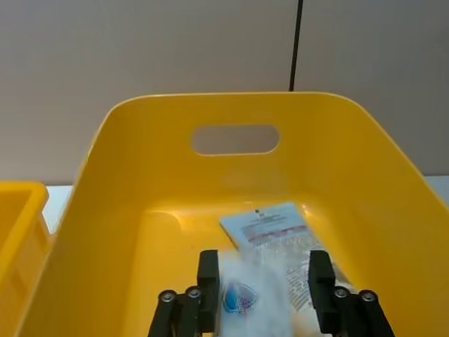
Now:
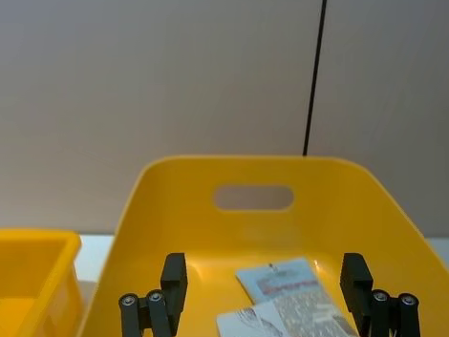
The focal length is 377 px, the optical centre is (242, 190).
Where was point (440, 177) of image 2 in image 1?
[437, 112]
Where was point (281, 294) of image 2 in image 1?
[267, 240]
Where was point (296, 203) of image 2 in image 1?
[282, 144]
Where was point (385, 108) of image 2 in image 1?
[380, 34]
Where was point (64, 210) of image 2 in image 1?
[32, 160]
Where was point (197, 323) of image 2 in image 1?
[180, 273]
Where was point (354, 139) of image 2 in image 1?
[346, 72]
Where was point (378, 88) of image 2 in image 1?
[373, 11]
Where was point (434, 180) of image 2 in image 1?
[430, 116]
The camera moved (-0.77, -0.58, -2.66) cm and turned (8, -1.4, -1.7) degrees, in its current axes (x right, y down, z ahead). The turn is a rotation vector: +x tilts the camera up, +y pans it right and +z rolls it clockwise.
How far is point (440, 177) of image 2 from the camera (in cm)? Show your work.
Match in image 1: (437, 112)
Lens distortion: small
Without the rotation = (437, 112) rotated by (-8, 1.4, 1.7) degrees = (447, 171)
Shift in x = 447 - 440 = 7 px, too small to triangulate
Depth ≈ 41.1 cm
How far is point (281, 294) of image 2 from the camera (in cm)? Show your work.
Match in image 1: (267, 240)
Lens distortion: small
Without the rotation = (267, 240) rotated by (-8, 1.4, 1.7) degrees = (275, 296)
Shift in x = 275 - 281 = -6 px, too small to triangulate
Depth ≈ 33.2 cm
